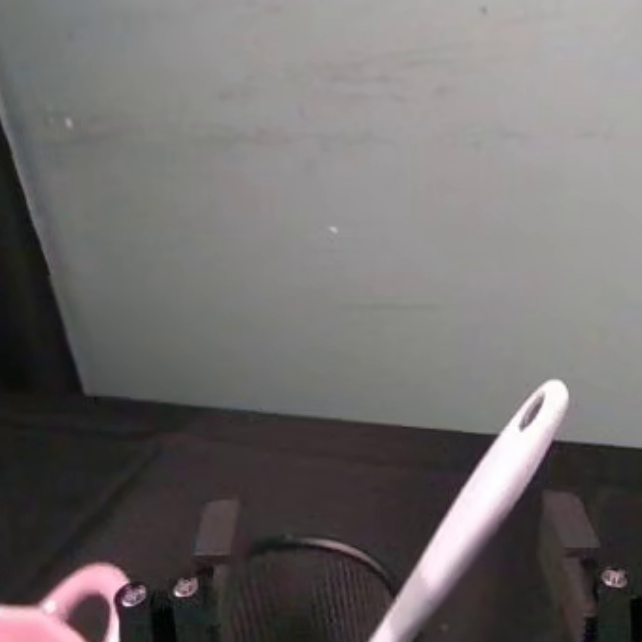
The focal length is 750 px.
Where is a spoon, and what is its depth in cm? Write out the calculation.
Location: (465, 531)
Opposite edges: (443, 518), (484, 545)
Apparent size = √((484 - 443)² + (545 - 518)²) = 49 px
Actual size ≈ 1.3 cm
Depth = focal length × actual size / apparent size = 750 × 1.3 / 49 = 19.9 cm
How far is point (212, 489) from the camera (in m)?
0.456
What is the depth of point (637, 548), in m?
0.369
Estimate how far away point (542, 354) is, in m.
0.771
